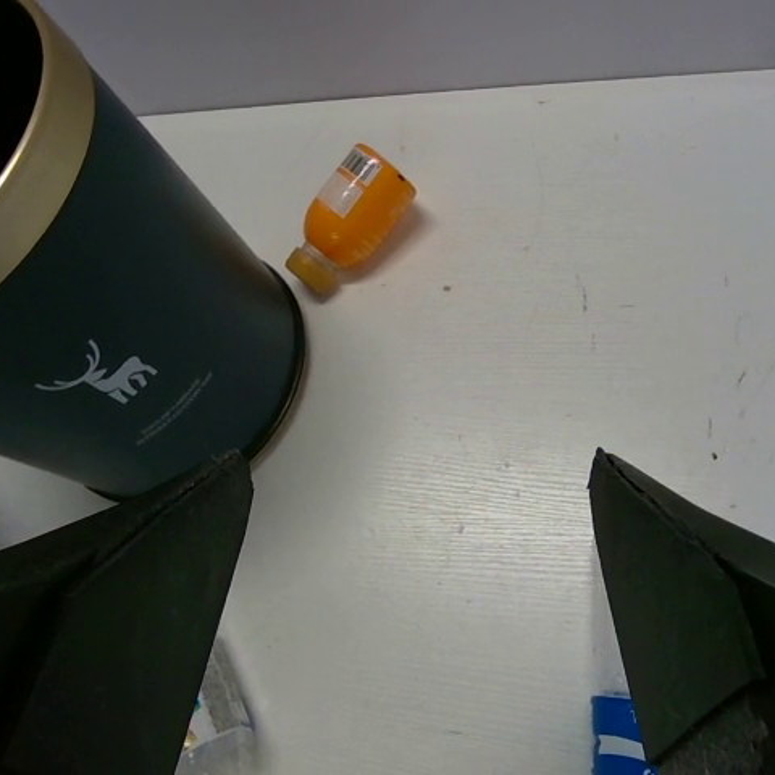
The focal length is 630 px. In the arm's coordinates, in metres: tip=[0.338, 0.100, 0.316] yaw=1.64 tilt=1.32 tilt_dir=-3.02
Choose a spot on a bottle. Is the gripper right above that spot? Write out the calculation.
Bottle: at (365, 197)
Where the gripper would land: (533, 606)
Gap right in the picture: about -0.109 m
Gap up in the picture: about 0.302 m
Picture right, in the arm's axes = (cos(yaw), sin(yaw)) = (cos(1.64), sin(1.64)) = (-0.069, 0.998)
Picture up, in the arm's axes = (-sin(yaw), cos(yaw)) = (-0.998, -0.069)
Move = gap right * picture right + gap up * picture up = -0.109 * (-0.069, 0.998) + 0.302 * (-0.998, -0.069) = (-0.294, -0.130) m
New position = tip + move = (0.338, 0.100) + (-0.294, -0.130) = (0.044, -0.030) m
Length of the move = sqrt((-0.294)^2 + (-0.130)^2) = 0.321 m
Lined up (within 0.02 m)? 0.321 >= 0.02, so no
